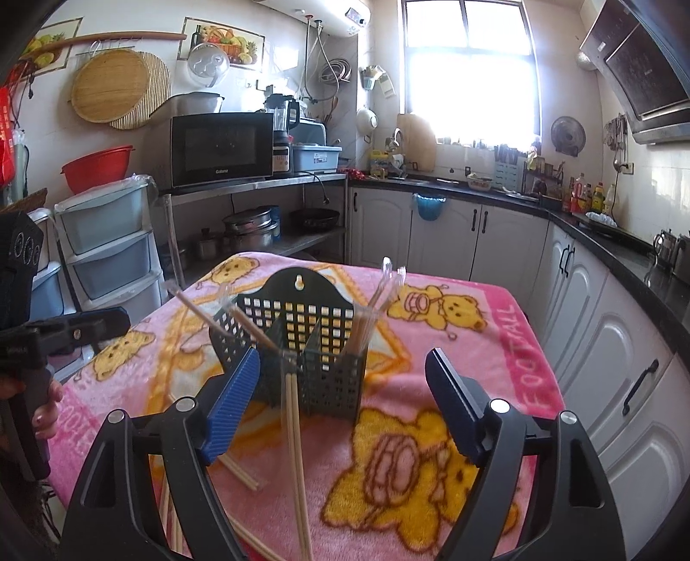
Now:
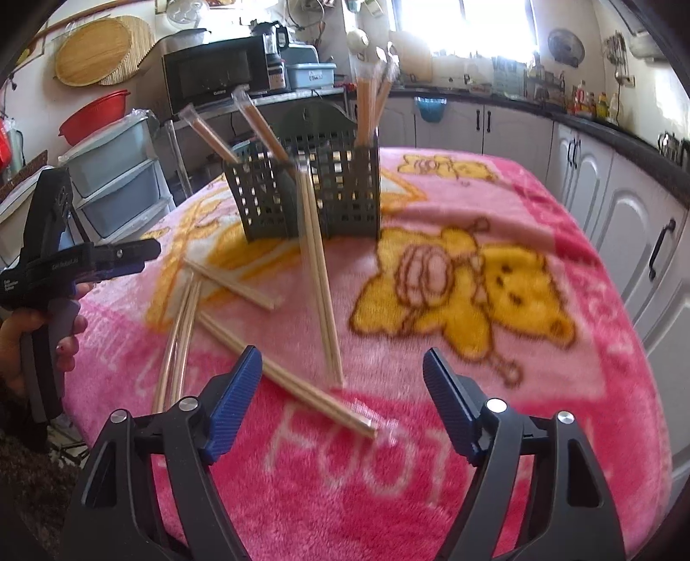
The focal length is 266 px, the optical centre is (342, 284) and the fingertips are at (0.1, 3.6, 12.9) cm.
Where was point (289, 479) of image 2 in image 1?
out of view
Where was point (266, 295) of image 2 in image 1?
[250, 475]
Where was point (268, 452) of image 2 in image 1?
out of view
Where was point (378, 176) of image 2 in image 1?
[363, 366]
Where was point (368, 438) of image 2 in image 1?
out of view
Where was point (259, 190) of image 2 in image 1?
[244, 353]
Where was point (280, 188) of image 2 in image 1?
[265, 364]
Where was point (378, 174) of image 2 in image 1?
[363, 365]
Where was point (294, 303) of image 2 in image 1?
[274, 487]
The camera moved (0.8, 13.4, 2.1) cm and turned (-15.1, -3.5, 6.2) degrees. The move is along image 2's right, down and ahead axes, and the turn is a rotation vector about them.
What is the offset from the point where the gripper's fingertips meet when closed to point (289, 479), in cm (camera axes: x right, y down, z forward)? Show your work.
In image 1: out of view, so can't triangulate
Depth ≈ 12.2 cm
Right of the camera ≈ -3.1 cm
Down from the camera ≈ 11.4 cm
Offset = (right, down, depth) - fingertips = (-3.1, 11.4, 12.2) - (0.1, 3.6, 12.9) = (-3.2, 7.8, -0.7) cm
Between the fingers? no
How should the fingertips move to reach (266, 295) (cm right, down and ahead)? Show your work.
In image 1: (250, 475)
Lens distortion: too large to triangulate
Depth ≈ 24.8 cm
Right of the camera ≈ -7.3 cm
Down from the camera ≈ 1.1 cm
Offset = (right, down, depth) - fingertips = (-7.3, 1.1, 24.8) - (0.1, 3.6, 12.9) = (-7.4, -2.5, 11.9) cm
Between the fingers? no
